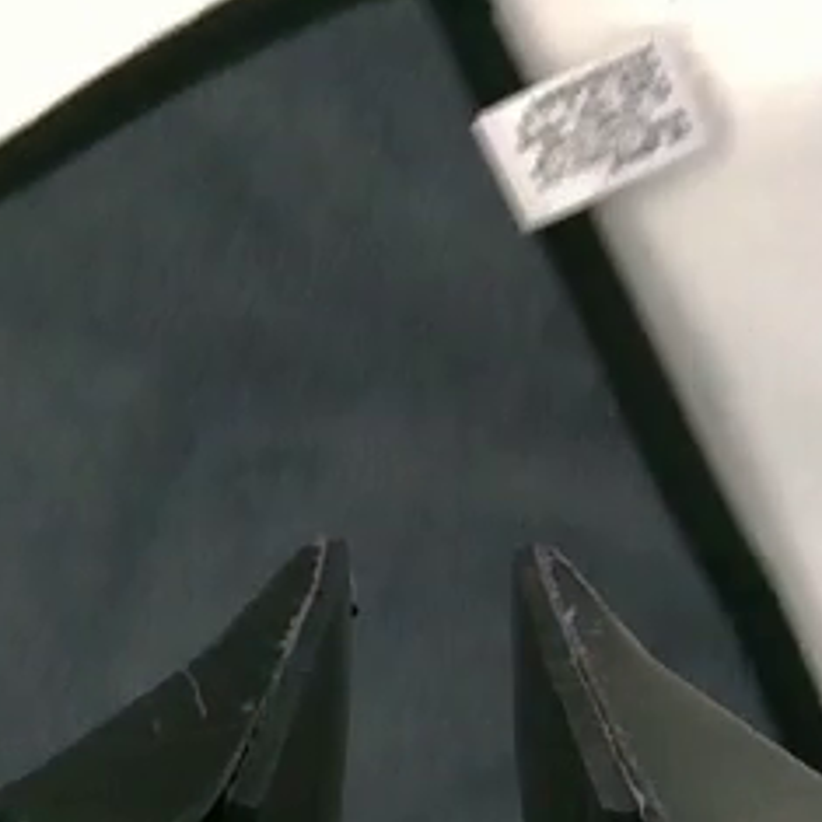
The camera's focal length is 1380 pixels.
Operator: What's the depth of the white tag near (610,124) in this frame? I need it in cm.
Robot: 23.6
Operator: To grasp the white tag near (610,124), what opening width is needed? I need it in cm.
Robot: 2.2
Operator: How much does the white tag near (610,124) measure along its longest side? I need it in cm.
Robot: 3.6
